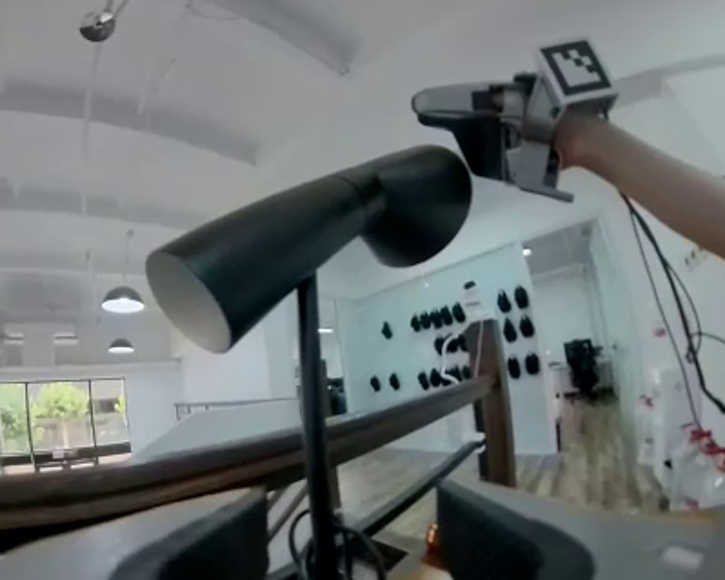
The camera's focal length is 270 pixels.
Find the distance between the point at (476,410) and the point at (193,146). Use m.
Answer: Approx. 3.45 m
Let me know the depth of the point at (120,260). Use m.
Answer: Approx. 3.85 m
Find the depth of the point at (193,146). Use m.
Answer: Approx. 2.60 m
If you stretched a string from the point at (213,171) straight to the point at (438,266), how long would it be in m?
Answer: Approx. 3.13 m
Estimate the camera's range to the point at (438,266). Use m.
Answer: Approx. 3.67 m
